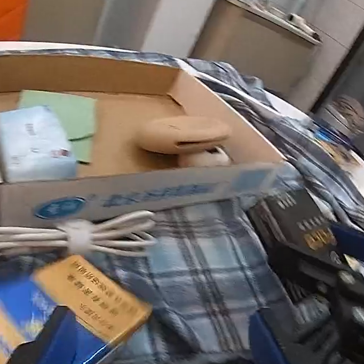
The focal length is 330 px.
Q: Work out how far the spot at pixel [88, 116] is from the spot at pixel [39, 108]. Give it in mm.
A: 66 mm.
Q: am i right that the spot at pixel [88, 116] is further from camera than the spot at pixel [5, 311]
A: Yes.
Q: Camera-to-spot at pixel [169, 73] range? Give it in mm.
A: 381 mm.
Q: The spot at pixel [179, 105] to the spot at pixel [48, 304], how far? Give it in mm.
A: 312 mm.
